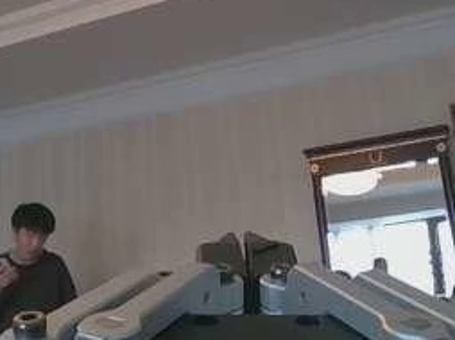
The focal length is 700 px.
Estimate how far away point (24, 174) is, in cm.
466.4
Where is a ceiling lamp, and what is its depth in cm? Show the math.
Pixel: (346, 185)
Edges: (323, 187), (378, 181)
Span in pixels = √((378 − 323)² + (187 − 181)²) = 55 px
Real span ≈ 28.6 cm
Depth = focal length × real span / span in pixels = 700 × 28.6 / 55 = 364.0 cm
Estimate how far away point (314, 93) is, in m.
3.885
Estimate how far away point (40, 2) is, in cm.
350.5
